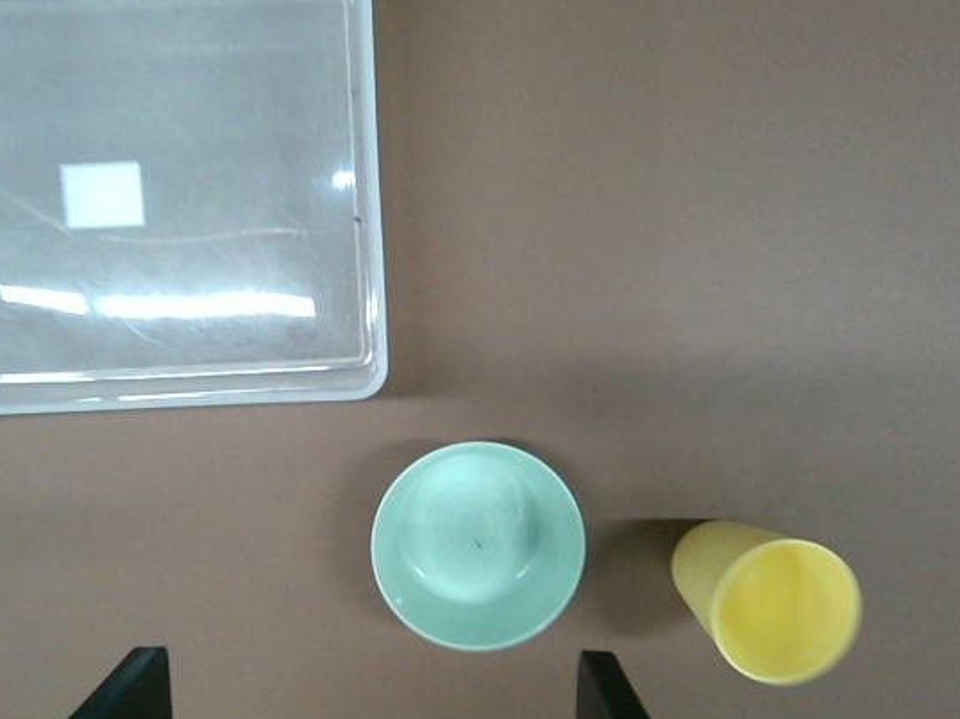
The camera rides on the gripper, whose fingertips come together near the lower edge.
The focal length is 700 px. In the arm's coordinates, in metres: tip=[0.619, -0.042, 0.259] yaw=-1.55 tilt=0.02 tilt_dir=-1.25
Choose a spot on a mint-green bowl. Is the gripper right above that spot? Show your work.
Mint-green bowl: at (476, 533)
Going straight down, the gripper lands at: (392, 503)
Error right in the image ~ 0.051 m
Error up in the image ~ -0.026 m
Image right, in the arm's axes = (cos(yaw), sin(yaw)) = (cos(-1.55), sin(-1.55)) = (0.021, -1.000)
Image up, in the arm's axes = (-sin(yaw), cos(yaw)) = (1.000, 0.021)
Move = error right * image right + error up * image up = 0.051 * (0.021, -1.000) + (-0.026) * (1.000, 0.021) = (-0.025, -0.052) m
Target = tip + move = (0.619, -0.042) + (-0.025, -0.052) = (0.594, -0.094) m
Distance to move = sqrt((-0.025)**2 + (-0.052)**2) = 0.058 m
Lined up (within 0.02 m)? 0.058 >= 0.02, so no
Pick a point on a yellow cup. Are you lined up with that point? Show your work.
Yellow cup: at (774, 596)
Going straight down, the gripper lands at: (392, 503)
Error right in the image ~ 0.223 m
Error up in the image ~ -0.061 m
Image right, in the arm's axes = (cos(yaw), sin(yaw)) = (cos(-1.55), sin(-1.55)) = (0.021, -1.000)
Image up, in the arm's axes = (-sin(yaw), cos(yaw)) = (1.000, 0.021)
Move = error right * image right + error up * image up = 0.223 * (0.021, -1.000) + (-0.061) * (1.000, 0.021) = (-0.056, -0.224) m
Target = tip + move = (0.619, -0.042) + (-0.056, -0.224) = (0.563, -0.266) m
Distance to move = sqrt((-0.056)**2 + (-0.224)**2) = 0.231 m
Lined up (within 0.02 m)? 0.231 >= 0.02, so no
